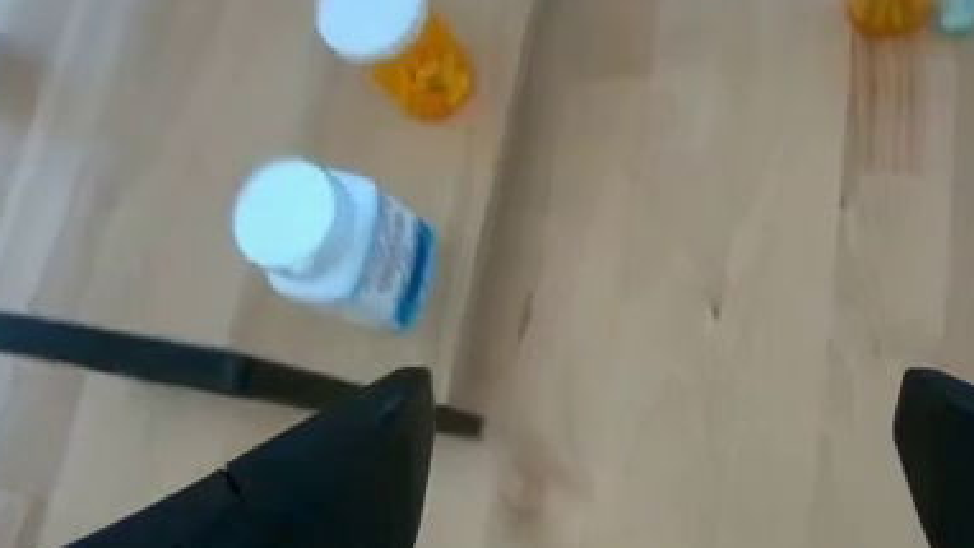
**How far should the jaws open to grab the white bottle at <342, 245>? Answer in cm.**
5.0 cm, roughly.

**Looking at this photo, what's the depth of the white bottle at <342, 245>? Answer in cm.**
The camera is 29.1 cm from the white bottle at <342, 245>.

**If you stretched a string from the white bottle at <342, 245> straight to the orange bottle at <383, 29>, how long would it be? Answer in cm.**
They're about 8.8 cm apart.

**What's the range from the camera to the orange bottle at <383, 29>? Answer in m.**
The camera is 0.315 m from the orange bottle at <383, 29>.

